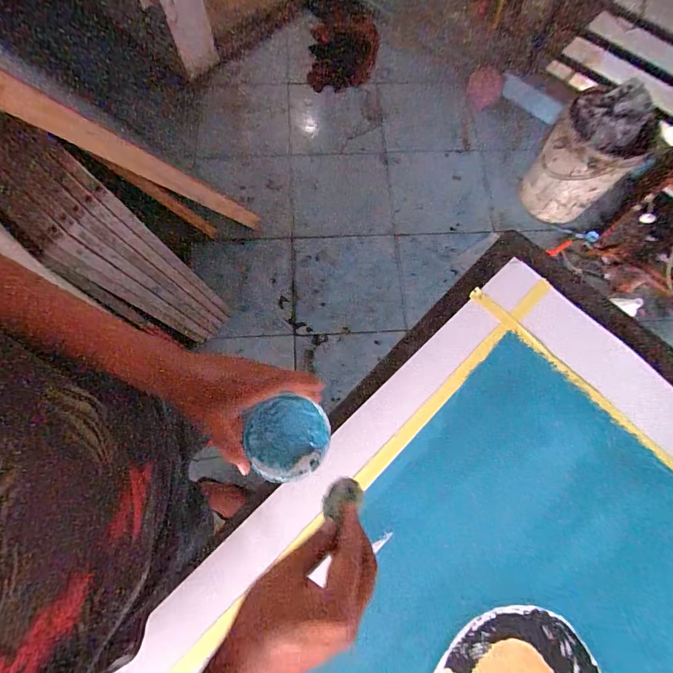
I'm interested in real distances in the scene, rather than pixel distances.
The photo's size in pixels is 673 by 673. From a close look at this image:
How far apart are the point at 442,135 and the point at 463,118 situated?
0.119m

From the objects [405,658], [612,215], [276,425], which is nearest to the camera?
[276,425]

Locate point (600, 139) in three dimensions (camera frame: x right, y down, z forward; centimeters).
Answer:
(85.0, -63.5, 125.2)

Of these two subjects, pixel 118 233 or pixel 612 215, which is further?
pixel 612 215

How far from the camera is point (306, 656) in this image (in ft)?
0.840

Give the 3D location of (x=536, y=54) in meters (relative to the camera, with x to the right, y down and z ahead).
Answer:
(0.851, -1.199, 1.652)

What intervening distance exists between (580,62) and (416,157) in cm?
74.3

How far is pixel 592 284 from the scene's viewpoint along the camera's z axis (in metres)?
1.455

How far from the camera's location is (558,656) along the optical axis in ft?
1.555

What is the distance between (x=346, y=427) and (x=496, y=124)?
1.549 m

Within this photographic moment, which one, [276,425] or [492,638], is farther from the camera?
[492,638]

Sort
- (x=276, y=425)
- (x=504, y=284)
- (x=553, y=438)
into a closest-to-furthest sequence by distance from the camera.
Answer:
1. (x=276, y=425)
2. (x=553, y=438)
3. (x=504, y=284)

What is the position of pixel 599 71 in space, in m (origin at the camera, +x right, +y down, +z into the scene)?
(1.048, -1.056, 1.546)

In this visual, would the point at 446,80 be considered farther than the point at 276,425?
Yes

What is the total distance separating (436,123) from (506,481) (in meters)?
1.518

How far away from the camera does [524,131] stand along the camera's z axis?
5.068 feet

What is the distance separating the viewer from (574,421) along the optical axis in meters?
0.567

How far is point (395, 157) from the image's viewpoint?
161.2 cm

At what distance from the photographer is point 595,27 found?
4.755 feet

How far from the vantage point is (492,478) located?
0.568 meters

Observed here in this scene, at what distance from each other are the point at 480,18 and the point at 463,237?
95.4 centimetres

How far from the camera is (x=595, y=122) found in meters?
1.236

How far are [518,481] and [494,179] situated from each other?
1.385 metres
